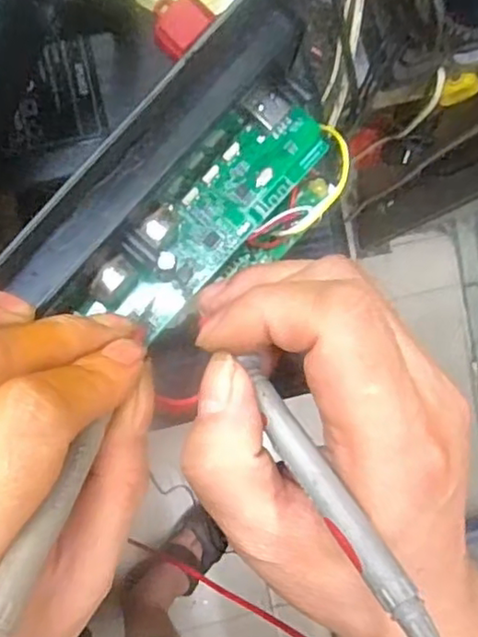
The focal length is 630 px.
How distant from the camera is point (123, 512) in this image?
0.591ft

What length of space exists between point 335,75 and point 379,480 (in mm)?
511

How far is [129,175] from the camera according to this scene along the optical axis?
0.648 feet

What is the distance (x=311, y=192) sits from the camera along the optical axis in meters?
0.258

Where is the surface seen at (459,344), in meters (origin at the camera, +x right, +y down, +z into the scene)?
(0.513, 0.077, 1.560)

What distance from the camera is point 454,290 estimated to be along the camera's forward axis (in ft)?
5.144

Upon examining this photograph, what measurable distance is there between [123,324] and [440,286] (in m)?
1.469

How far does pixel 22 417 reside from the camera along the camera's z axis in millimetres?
143

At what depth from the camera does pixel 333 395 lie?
169 millimetres

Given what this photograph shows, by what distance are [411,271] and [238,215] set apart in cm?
138.7

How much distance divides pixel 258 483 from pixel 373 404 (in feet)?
0.131

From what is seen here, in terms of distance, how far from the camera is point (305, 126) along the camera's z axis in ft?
0.790

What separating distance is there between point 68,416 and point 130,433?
0.035 meters

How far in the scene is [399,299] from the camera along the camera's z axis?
1567 millimetres

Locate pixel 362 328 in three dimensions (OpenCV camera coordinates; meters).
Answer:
(0.031, 0.004, 0.167)

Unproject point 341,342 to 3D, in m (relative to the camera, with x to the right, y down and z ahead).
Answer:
(0.026, 0.008, 0.166)

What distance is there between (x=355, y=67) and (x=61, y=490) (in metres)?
0.554

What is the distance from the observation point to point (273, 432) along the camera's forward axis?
0.184 m
